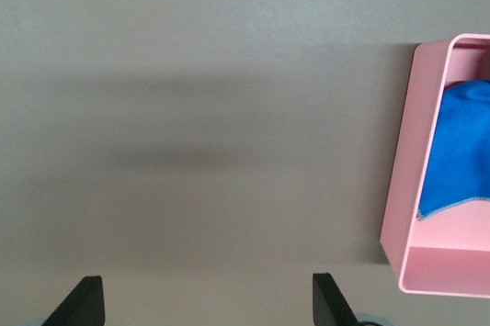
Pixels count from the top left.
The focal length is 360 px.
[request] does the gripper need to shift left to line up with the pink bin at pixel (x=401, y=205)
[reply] No
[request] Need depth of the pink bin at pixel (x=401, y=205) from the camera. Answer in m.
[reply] 0.470 m
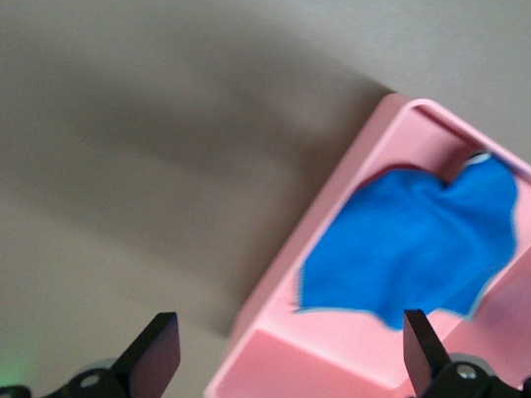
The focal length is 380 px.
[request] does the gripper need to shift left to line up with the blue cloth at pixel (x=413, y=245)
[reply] No
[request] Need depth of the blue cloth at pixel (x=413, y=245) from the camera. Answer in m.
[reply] 0.382 m
